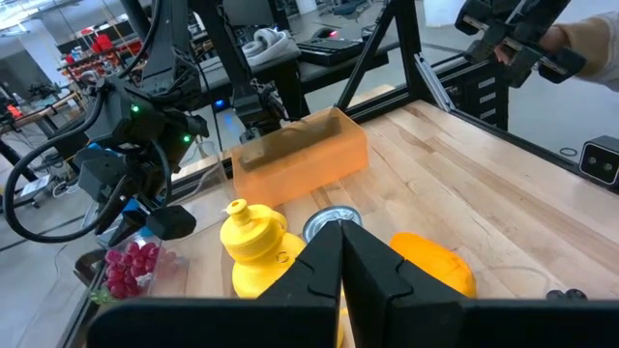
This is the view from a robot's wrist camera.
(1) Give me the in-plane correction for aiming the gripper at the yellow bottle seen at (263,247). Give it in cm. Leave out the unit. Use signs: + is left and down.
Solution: +4.8, +7.9
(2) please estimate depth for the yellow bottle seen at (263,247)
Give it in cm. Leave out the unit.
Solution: 24.3
